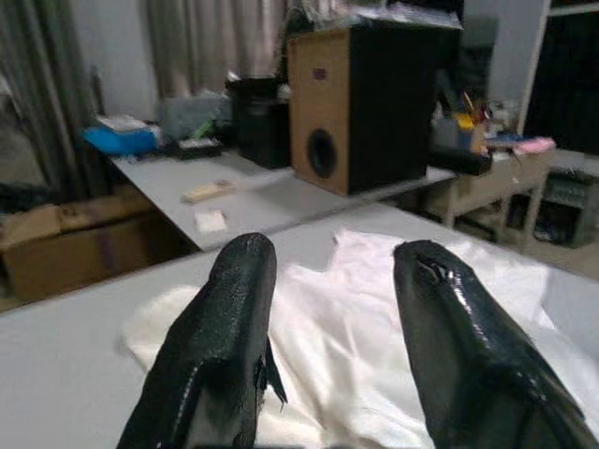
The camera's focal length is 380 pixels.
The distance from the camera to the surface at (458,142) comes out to 101.2 cm.
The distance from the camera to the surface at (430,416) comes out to 7.4 cm.
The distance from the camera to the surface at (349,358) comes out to 34.0 cm.
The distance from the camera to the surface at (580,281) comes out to 49.6 cm.
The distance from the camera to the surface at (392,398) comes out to 28.9 cm.
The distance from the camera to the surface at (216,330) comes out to 6.1 cm.
